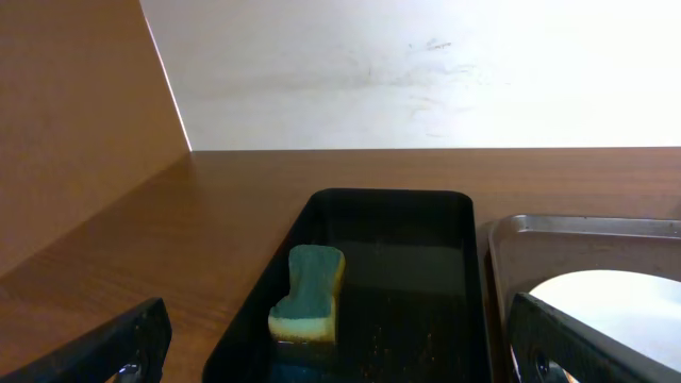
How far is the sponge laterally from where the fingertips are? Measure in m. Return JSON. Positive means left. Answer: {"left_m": 0.031}
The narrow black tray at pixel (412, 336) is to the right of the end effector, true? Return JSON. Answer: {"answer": true}
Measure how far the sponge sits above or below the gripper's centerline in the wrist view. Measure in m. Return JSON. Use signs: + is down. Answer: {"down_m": 0.140}
